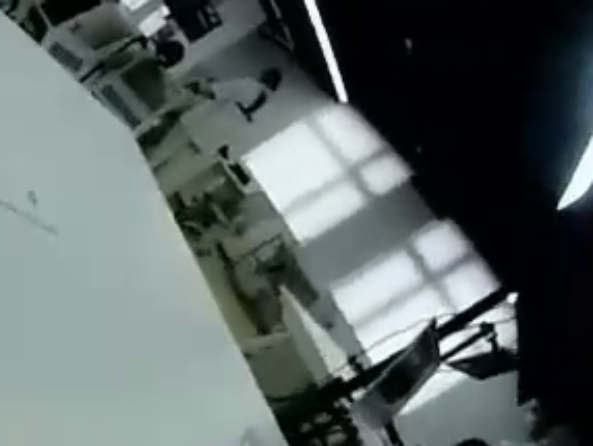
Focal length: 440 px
the depth at the point at column 17, row 328? Roughly is fine. Tell me briefly. Answer: Approximately 0.3 m.
the depth at the point at column 270, row 15? Roughly is fine. Tell me briefly. Answer: Approximately 6.2 m.
the depth at the point at column 399, row 233? Roughly is fine. Tell me briefly. Answer: Approximately 5.0 m.
